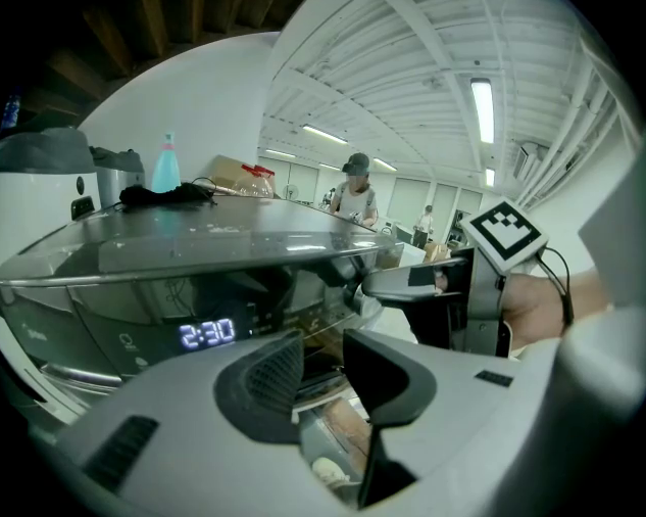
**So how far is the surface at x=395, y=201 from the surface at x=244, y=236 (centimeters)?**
621 cm

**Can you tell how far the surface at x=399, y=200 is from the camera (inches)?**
204 in

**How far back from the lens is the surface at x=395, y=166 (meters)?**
4.56 m

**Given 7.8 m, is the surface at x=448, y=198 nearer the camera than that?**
Yes

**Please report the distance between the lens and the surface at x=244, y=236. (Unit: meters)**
0.13 m

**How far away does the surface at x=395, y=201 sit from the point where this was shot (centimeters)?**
528 cm

